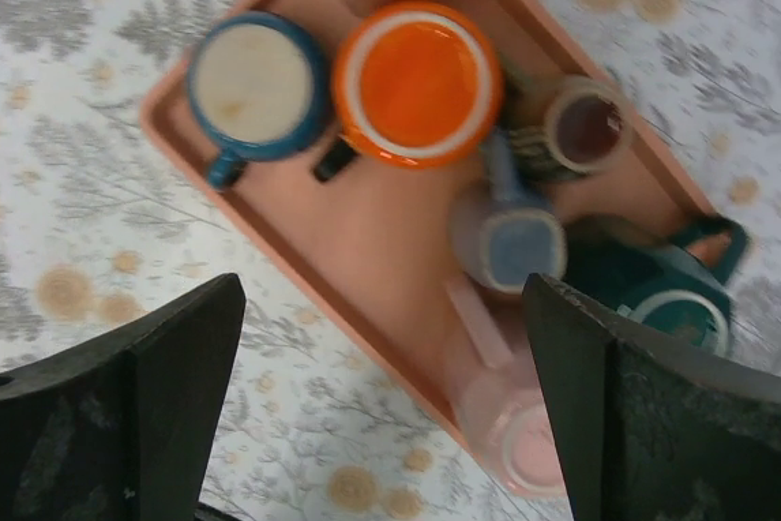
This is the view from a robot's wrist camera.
If the arm jogs its gripper a bit to the right in the camera image, does that move it toward or away from the dark green mug near 645,274?

toward

Calling sorted(objects, key=lambda o: o.y) on pixel coordinates with y pointing down, which is last, the dark green mug near 645,274 or the orange mug near 417,72?

the dark green mug

Rotate this picture by 180°. Which side is the dark green mug near 645,274 on relative to the orange mug near 417,72, right or left?

left

